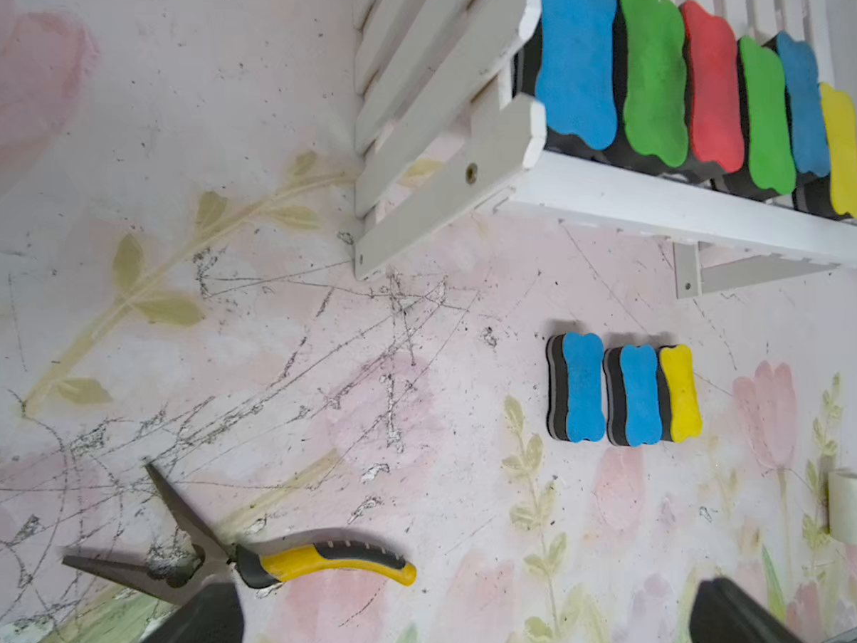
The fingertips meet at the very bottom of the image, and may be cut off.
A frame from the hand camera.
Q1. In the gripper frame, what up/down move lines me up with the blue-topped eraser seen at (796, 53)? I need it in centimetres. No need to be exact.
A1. up by 10 cm

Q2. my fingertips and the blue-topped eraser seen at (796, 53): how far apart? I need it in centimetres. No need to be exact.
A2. approximately 30 cm

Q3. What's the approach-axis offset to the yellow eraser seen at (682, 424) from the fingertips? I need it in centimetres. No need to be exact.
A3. approximately 25 cm

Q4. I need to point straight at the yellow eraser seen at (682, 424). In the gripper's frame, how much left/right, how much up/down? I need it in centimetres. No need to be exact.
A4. right by 17 cm, down by 14 cm

